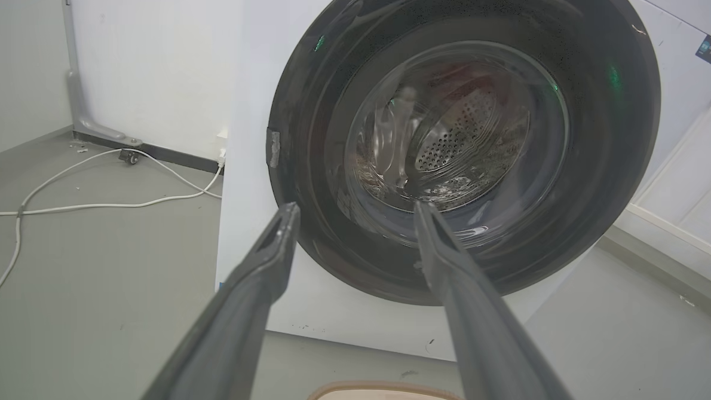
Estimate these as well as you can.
Could you work out the distance between point x=590, y=189 and point x=392, y=197 in m?
0.287 m.
Could you tell me how far apart point x=658, y=27 and point x=366, y=33 really are in m?
0.371 m.
How far from the camera would you say point x=590, y=189 is in m?
0.393 m.
